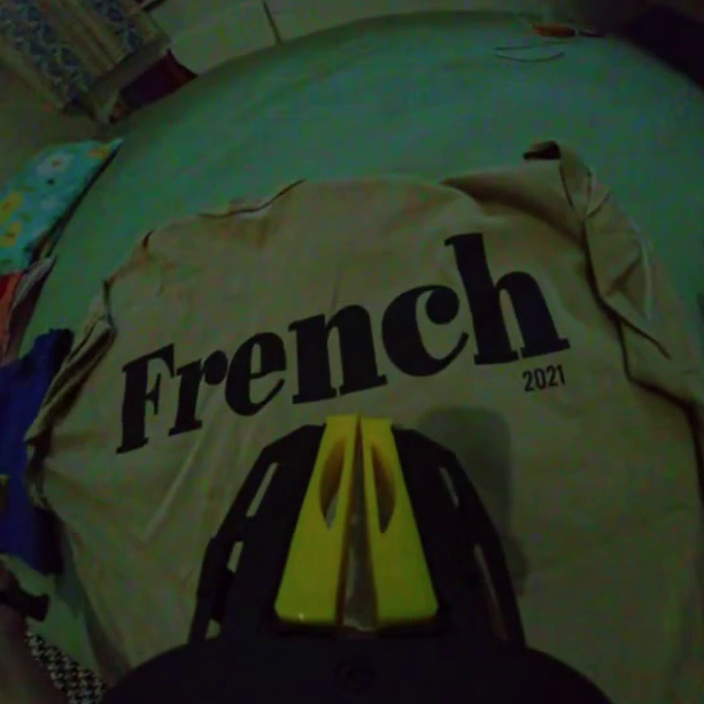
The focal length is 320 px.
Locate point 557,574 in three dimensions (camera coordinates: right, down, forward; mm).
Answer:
(144, 145, 156)

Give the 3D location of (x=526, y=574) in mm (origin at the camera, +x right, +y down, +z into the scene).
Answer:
(121, 146, 163)

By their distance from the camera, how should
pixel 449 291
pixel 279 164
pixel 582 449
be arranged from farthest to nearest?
pixel 279 164 > pixel 449 291 > pixel 582 449

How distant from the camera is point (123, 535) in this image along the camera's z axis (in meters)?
0.267

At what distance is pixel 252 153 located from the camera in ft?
1.696

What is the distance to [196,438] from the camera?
0.290m

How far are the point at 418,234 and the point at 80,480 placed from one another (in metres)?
0.503

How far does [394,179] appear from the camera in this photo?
1.104 feet

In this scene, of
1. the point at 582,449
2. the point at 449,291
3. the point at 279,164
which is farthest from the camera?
the point at 279,164

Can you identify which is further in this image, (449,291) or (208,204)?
(208,204)

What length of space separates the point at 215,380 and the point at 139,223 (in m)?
0.473

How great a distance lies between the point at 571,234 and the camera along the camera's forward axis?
0.803 ft

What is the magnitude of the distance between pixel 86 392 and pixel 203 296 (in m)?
0.240

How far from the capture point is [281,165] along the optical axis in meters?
0.458

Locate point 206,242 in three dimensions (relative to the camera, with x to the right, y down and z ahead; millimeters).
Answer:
(-187, -148, 396)

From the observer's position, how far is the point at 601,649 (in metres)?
0.117

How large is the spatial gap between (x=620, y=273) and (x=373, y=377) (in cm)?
22.6

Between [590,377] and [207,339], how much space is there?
1.193 feet

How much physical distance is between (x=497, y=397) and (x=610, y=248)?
0.554 feet

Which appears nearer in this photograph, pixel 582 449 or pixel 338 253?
pixel 582 449

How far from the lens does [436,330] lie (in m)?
0.261

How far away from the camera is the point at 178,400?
0.317 m

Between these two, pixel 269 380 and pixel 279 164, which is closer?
pixel 269 380
